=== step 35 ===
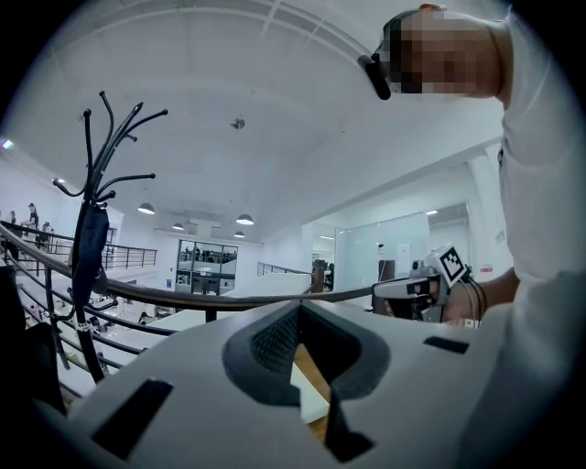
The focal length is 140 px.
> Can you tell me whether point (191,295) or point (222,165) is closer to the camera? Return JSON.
{"value": "point (191,295)"}
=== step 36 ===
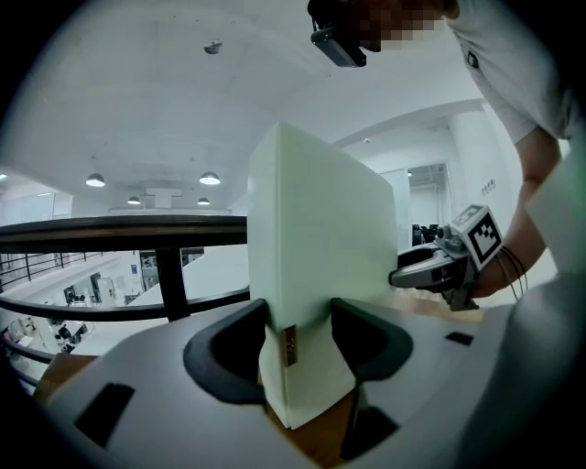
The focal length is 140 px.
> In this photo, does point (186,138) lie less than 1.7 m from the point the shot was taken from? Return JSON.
{"value": false}
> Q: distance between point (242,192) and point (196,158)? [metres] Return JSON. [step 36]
{"value_m": 1.93}
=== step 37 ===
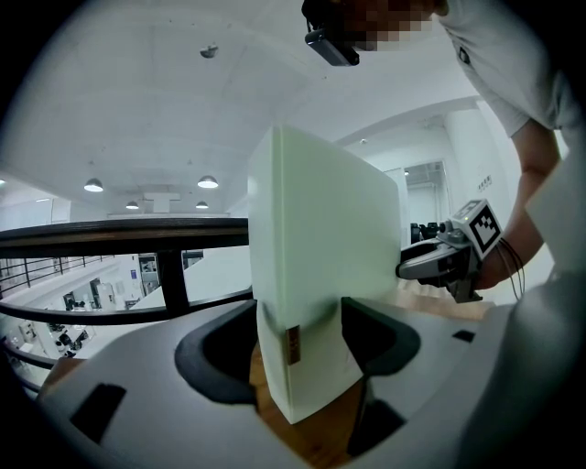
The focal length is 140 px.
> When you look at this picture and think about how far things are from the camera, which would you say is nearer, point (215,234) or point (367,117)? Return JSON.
{"value": "point (215,234)"}
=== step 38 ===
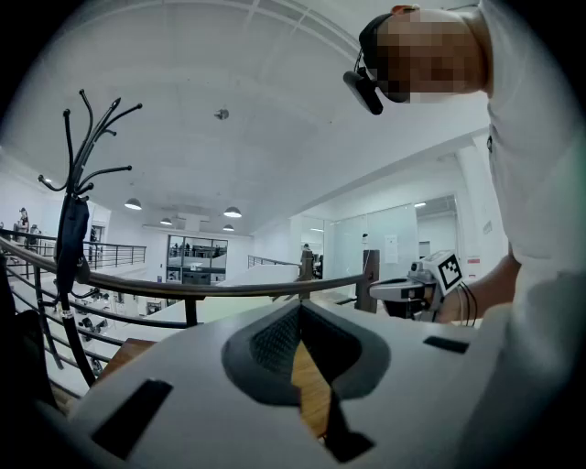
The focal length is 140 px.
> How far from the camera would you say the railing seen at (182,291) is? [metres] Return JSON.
{"value_m": 0.57}
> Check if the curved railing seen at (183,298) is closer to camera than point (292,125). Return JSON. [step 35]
{"value": true}
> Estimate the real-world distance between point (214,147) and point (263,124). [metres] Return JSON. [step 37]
{"value_m": 1.58}
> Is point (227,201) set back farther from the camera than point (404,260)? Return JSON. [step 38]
{"value": true}
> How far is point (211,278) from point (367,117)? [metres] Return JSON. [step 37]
{"value_m": 2.71}
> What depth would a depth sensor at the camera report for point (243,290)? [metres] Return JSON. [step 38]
{"value_m": 0.73}
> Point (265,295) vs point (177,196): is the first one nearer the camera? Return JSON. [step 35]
{"value": true}
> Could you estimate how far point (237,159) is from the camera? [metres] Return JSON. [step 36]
{"value_m": 4.03}
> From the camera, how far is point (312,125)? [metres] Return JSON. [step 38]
{"value_m": 2.29}
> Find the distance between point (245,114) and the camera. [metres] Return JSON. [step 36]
{"value_m": 2.38}
